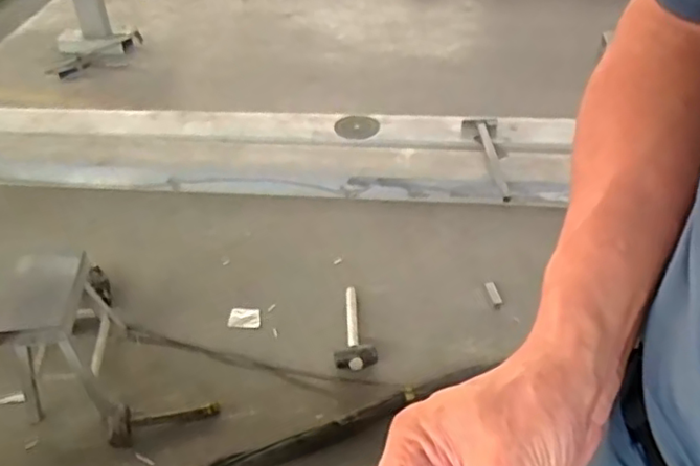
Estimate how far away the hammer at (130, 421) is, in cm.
157.6
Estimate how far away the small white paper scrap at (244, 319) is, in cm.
184.9
